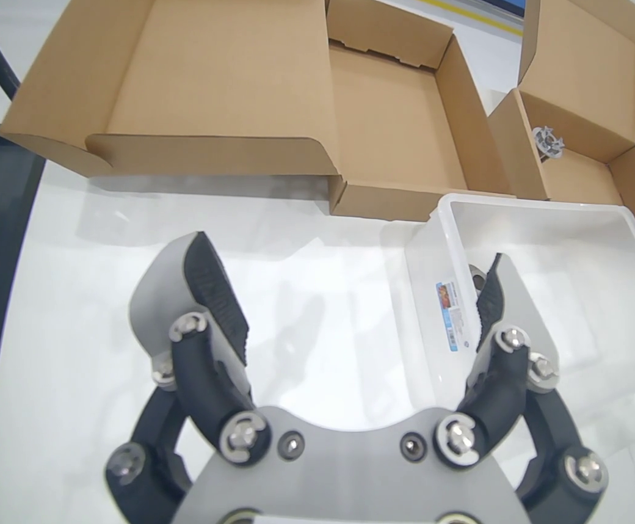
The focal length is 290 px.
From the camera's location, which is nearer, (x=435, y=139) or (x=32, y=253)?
(x=32, y=253)

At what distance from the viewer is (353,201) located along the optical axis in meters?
0.30

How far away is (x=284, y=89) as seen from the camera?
0.30 metres

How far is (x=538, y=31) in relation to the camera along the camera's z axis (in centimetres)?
35.9

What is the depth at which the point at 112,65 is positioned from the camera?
28.3 cm

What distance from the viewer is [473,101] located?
1.234 feet

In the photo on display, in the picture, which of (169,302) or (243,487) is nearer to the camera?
(243,487)

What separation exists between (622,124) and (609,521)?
0.63 metres

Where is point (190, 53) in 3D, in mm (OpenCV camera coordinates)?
(-141, -227, 308)

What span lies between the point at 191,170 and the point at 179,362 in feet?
0.73

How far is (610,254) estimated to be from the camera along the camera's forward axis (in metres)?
0.34

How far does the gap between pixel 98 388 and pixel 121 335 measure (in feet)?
0.14

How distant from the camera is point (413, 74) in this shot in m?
0.44

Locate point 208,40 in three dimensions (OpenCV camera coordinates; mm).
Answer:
(-125, -250, 316)

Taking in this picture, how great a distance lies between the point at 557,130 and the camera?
18.01 inches

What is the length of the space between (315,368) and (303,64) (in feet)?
1.06

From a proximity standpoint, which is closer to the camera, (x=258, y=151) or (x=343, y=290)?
(x=258, y=151)

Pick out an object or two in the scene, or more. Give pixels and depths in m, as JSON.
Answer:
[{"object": "cardboard box", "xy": [216, 60], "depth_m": 0.307}, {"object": "white table", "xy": [107, 261], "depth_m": 0.272}]
